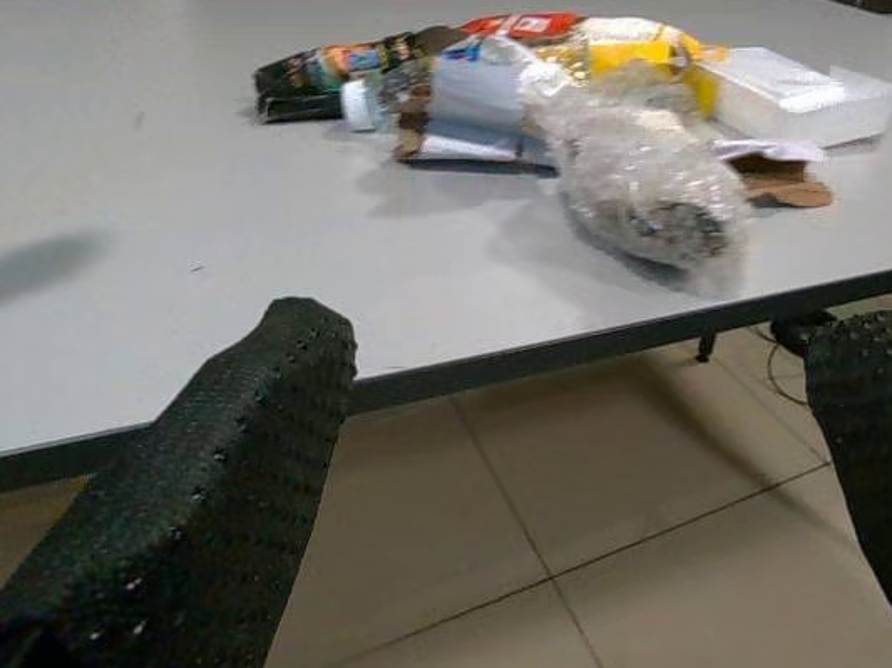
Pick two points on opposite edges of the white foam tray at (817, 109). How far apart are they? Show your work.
Actual size: about 12.2 cm
Endpoints: (719, 83), (886, 127)
Size in the image = sqrt((886 - 719)^2 + (127 - 83)^2) = 173 px
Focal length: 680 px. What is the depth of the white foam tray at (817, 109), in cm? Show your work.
Distance from the camera = focal length * actual size / size in the image = 680 * 12.2 / 173 = 48.0 cm
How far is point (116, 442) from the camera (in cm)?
21.1
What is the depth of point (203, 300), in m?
0.267
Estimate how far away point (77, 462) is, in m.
0.209
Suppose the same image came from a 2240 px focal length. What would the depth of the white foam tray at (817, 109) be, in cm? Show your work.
Distance from the camera = focal length * actual size / size in the image = 2240 * 12.2 / 173 = 158.0 cm
